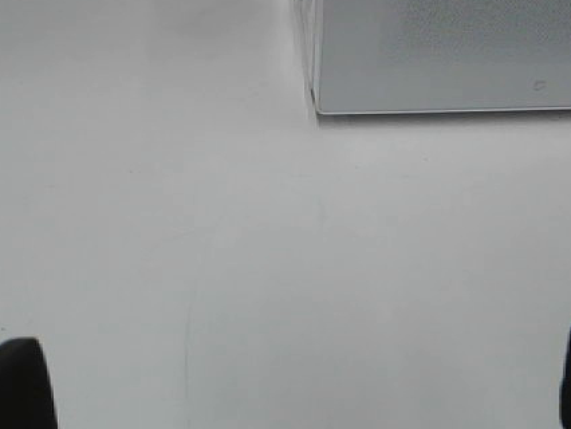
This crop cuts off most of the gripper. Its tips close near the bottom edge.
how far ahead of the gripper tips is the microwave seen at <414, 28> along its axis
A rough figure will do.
15 in.
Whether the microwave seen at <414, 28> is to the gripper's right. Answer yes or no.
Yes.
